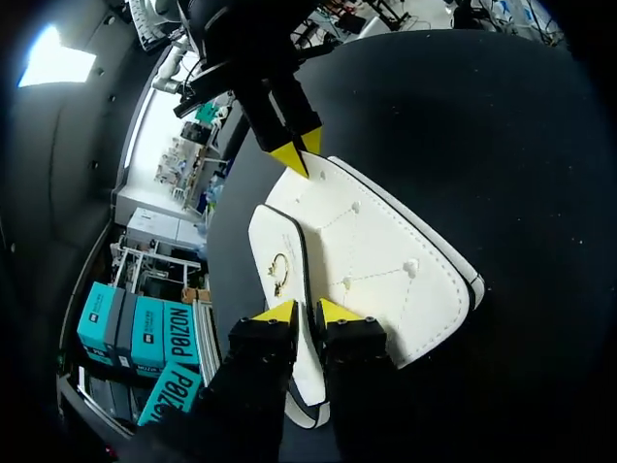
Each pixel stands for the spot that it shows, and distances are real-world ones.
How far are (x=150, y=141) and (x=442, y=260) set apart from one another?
5.20 m

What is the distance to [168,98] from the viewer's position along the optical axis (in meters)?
2.91

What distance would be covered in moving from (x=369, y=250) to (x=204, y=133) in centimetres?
467.8

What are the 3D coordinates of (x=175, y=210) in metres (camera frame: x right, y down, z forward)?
(-3.080, -0.490, 4.015)

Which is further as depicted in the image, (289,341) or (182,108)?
(182,108)

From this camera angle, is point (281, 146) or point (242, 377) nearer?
point (242, 377)

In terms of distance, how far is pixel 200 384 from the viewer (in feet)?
1.75

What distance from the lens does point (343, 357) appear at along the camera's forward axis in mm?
67

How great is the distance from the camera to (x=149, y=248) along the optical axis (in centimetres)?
314.9

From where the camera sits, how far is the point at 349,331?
0.250ft

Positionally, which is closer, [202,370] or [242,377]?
[242,377]

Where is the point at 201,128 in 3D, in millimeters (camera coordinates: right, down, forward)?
(-2277, -2186, 3544)

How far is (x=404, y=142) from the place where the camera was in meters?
0.15

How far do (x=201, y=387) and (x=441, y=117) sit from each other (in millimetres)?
944

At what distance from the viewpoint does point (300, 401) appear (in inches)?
6.71

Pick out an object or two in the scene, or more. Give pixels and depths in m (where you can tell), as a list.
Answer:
- bag (385, 261): 0.097 m
- small gold clasp (278, 273)

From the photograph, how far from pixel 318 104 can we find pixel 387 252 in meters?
0.28

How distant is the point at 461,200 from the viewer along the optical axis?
0.349ft
